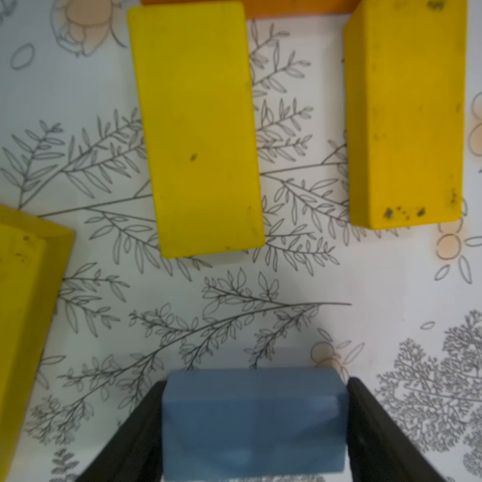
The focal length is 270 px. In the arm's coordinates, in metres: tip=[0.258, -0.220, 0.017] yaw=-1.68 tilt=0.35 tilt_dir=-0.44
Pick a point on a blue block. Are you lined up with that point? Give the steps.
Blue block: pixel (254, 420)
Where the gripper would land: (253, 393)
Gap right in the picture ≈ -0.001 m
Gap up in the picture ≈ 0.000 m
Picture right, in the arm's axes = (cos(yaw), sin(yaw)) = (cos(-1.68), sin(-1.68)) = (-0.109, -0.994)
Picture up, in the arm's axes = (-sin(yaw), cos(yaw)) = (0.994, -0.109)
Move = gap right × picture right + gap up × picture up = -0.001 × (-0.109, -0.994) + 0.000 × (0.994, -0.109) = (0.000, 0.001) m
Goal = tip + move = (0.258, -0.220) + (0.000, 0.001) = (0.258, -0.219) m
Distance to move = √(0.000² + 0.001²) = 0.001 m
Lined up (within 0.02 m)? 0.001 < 0.02, so yes
